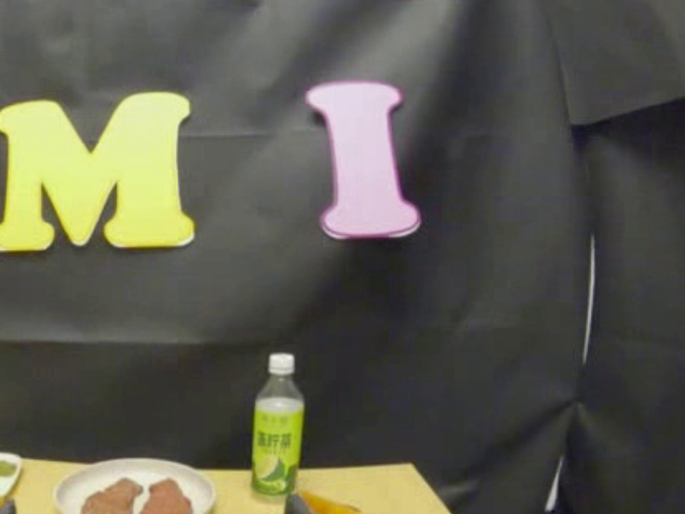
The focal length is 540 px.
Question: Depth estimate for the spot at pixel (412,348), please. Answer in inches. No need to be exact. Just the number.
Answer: 37

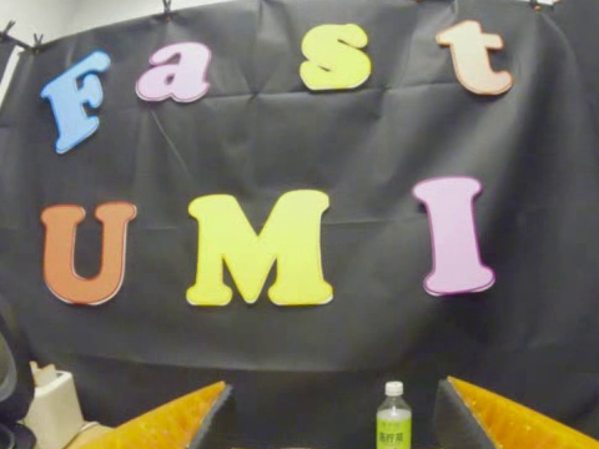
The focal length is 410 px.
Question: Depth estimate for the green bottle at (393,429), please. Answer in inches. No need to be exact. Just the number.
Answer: 24

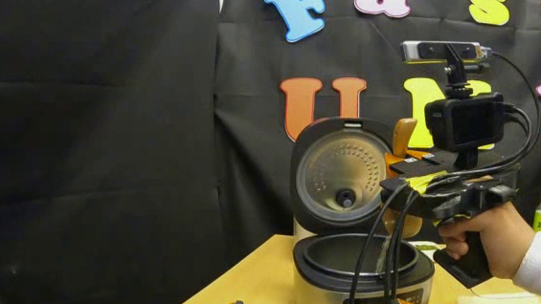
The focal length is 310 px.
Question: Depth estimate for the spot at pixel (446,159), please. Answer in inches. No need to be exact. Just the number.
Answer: 10

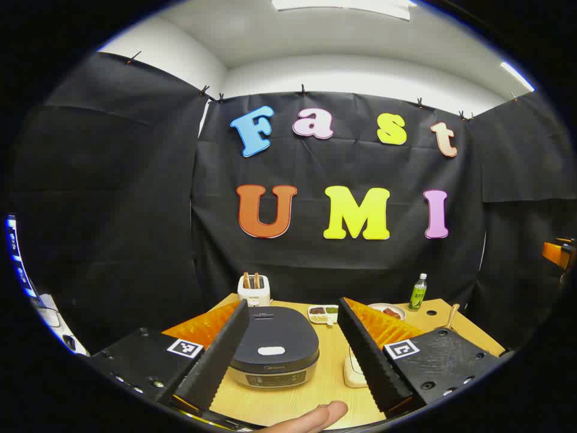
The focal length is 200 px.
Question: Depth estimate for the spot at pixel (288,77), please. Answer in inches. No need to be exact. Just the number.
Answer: 40

